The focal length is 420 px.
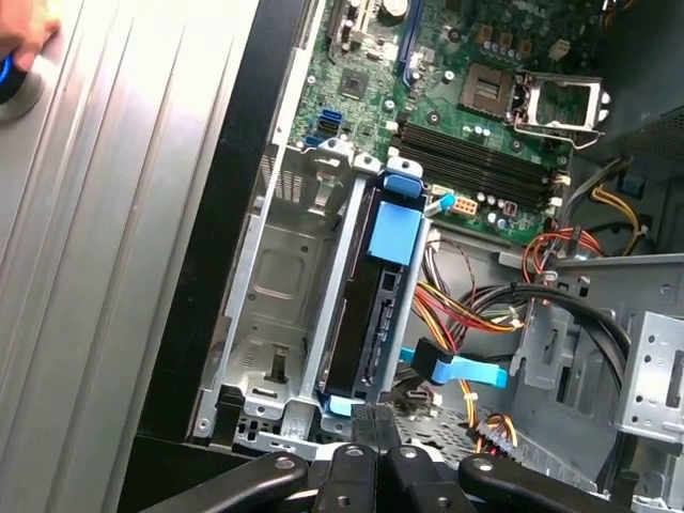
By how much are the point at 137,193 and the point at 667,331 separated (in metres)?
0.36

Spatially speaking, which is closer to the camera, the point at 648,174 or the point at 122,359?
the point at 122,359

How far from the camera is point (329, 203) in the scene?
29.5cm

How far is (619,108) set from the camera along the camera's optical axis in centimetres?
32.9

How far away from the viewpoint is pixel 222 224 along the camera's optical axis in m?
0.17

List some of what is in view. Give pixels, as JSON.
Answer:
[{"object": "light blue data cable", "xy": [460, 369]}]

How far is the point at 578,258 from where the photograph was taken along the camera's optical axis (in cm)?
31.9

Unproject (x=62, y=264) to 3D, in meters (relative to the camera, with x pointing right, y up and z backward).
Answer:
(-0.219, -0.002, -0.327)

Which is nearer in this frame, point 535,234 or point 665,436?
point 665,436

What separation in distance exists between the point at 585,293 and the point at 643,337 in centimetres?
10.6

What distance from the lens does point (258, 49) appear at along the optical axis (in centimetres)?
17.5

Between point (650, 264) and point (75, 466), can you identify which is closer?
point (650, 264)

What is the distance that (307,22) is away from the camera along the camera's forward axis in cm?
18.4

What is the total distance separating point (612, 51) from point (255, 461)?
42.0cm

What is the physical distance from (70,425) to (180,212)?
0.19 metres

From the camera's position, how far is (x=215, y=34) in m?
0.35

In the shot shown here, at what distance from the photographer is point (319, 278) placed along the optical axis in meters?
0.35

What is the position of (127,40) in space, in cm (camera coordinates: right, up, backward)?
(-17.3, 18.0, -33.8)
